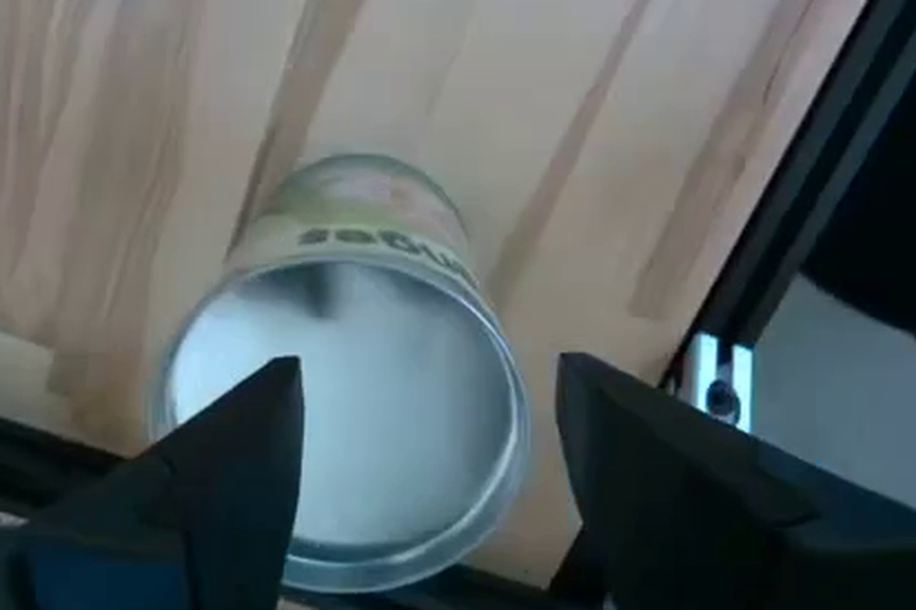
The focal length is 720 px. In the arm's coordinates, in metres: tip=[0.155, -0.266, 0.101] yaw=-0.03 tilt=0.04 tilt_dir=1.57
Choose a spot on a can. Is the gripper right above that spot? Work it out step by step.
Can: pixel (347, 291)
Where the gripper would land: (422, 355)
Offset right in the picture ≈ -0.013 m
Offset up in the picture ≈ 0.011 m
Picture right, in the arm's axes = (cos(yaw), sin(yaw)) = (cos(-0.03), sin(-0.03)) = (1.000, -0.030)
Picture up, in the arm's axes = (-sin(yaw), cos(yaw)) = (0.030, 1.000)
Move = offset right × picture right + offset up × picture up = -0.013 × (1.000, -0.030) + 0.011 × (0.030, 1.000) = (-0.013, 0.011) m
Goal = tip + move = (0.155, -0.266) + (-0.013, 0.011) = (0.142, -0.255) m
Distance to move = √((-0.013)² + 0.011²) = 0.017 m
Lined up (within 0.02 m)? 0.017 < 0.02, so yes
